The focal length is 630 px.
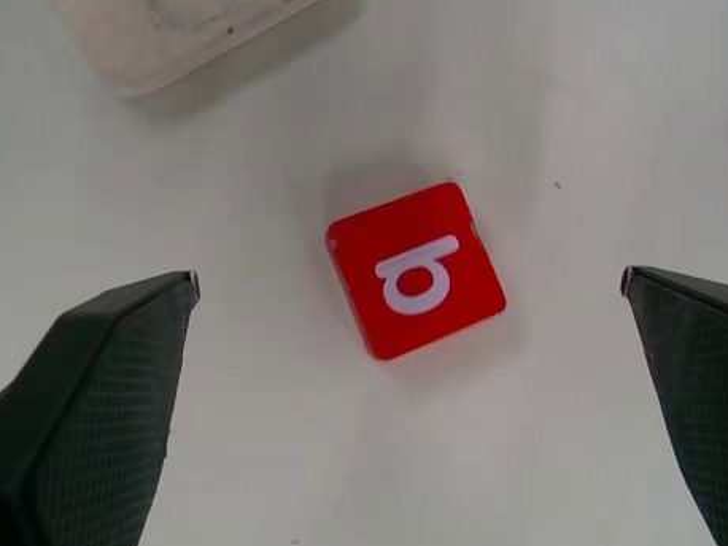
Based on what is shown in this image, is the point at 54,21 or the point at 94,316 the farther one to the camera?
the point at 54,21

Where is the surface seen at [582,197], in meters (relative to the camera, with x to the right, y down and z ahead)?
(0.054, -0.019, 0.151)

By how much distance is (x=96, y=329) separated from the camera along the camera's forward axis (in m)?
0.074

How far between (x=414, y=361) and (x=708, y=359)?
72 mm

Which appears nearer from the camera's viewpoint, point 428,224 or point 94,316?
point 94,316

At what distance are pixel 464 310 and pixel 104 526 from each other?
88 millimetres

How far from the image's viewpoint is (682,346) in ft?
0.282

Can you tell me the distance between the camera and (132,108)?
0.143 m

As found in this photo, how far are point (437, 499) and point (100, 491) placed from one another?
8.5 centimetres

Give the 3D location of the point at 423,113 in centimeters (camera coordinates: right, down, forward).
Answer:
(1.4, -3.9, 15.0)

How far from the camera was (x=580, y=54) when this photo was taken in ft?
0.518

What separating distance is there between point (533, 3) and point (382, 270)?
0.272 feet

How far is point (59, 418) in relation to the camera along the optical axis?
6.2cm

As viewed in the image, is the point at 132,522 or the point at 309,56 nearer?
the point at 132,522

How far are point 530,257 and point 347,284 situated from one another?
0.045 metres

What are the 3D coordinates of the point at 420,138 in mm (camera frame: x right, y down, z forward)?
(14, -32, 148)

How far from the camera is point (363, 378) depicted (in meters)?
0.140

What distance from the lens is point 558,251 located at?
14.8 centimetres

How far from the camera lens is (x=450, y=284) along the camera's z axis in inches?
5.52

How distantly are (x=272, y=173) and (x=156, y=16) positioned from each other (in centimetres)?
4.6

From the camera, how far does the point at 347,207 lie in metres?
0.145
